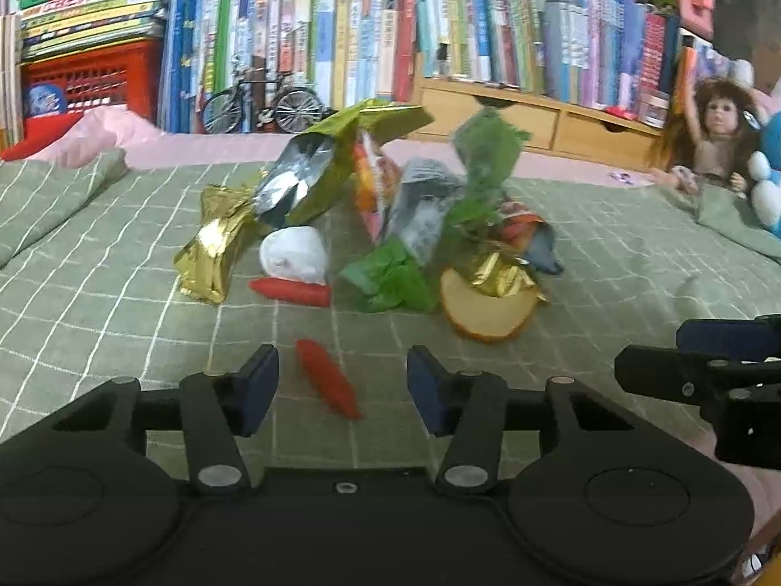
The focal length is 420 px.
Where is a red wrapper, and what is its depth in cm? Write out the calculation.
Pixel: (291, 290)
Opposite edges: (249, 286), (330, 297)
Apparent size = sqrt((330 - 249)^2 + (297 - 286)^2) = 82 px
Real size ≈ 4.5 cm
Distance from the camera = focal length * real size / apparent size = 420 * 4.5 / 82 = 23.0 cm
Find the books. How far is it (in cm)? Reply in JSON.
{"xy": [348, 38], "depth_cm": 55.5}
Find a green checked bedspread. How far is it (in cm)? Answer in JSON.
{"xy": [66, 258], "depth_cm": 24.0}
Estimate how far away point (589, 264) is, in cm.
28.8
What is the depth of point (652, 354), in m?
0.124
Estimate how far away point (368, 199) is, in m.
0.242
